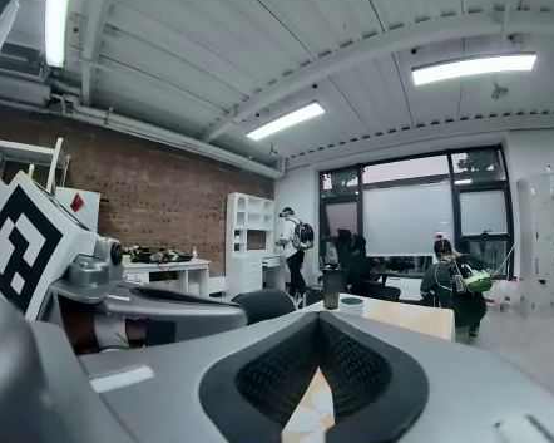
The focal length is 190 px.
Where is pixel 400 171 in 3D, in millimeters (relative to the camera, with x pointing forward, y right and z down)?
(2640, 2030, -851)

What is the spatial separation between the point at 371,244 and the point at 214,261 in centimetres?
271.2

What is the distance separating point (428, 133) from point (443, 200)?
41.21 inches

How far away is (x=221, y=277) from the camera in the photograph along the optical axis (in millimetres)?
3279

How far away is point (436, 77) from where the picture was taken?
1.080m

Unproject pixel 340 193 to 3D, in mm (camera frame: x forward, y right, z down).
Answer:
(3431, 1197, -531)

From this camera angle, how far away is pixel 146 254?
2224 millimetres

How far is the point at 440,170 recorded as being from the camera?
84.40 inches

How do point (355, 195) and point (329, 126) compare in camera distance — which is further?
point (355, 195)

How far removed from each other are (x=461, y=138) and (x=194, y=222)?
14.184 feet

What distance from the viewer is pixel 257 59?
61.97 inches

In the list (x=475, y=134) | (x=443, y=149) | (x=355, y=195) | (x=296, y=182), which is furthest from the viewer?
(x=296, y=182)

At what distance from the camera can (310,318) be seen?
0.100 metres

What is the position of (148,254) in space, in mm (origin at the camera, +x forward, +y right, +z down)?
(2245, -1627, 405)

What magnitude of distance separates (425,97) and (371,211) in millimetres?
1987

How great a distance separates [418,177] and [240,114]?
280.3 cm

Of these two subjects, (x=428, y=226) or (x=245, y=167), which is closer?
(x=428, y=226)

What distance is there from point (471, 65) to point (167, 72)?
10.038 feet

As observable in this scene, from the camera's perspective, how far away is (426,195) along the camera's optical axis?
2.308 m

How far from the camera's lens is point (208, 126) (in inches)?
111.43

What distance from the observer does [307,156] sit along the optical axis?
3.561 metres

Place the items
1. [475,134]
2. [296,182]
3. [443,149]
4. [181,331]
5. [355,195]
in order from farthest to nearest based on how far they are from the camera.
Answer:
1. [296,182]
2. [355,195]
3. [443,149]
4. [475,134]
5. [181,331]

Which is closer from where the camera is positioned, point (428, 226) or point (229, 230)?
point (428, 226)
